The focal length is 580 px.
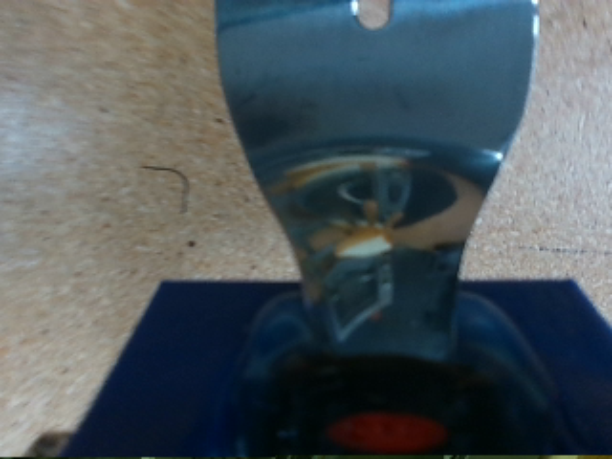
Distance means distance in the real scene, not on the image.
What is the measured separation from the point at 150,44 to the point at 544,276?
15.7 centimetres

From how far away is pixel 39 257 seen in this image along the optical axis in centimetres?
18.9

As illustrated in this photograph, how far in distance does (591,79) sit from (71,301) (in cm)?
18.9

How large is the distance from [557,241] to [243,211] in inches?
4.45

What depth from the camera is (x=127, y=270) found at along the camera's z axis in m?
0.193

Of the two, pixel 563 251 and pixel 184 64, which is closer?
pixel 184 64

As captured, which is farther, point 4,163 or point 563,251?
point 563,251

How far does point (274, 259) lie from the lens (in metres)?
0.200

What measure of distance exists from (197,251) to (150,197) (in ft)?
0.077

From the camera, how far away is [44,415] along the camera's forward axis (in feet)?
0.657

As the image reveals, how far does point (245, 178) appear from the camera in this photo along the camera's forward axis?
19.2 centimetres

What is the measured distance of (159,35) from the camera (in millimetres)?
179

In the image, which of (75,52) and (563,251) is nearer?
(75,52)

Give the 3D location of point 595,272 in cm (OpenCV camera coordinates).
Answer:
(10.3, 1.6, 21.7)

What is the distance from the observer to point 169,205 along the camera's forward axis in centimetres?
19.1

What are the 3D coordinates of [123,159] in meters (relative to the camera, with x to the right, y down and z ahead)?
(-0.061, -0.022, 0.186)

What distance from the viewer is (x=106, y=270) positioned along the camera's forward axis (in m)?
0.192

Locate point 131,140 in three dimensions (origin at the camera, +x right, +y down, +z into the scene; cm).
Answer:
(-5.8, -2.8, 18.5)

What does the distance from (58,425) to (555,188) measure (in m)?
0.191

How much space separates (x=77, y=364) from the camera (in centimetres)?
19.8

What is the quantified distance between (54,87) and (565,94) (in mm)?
165
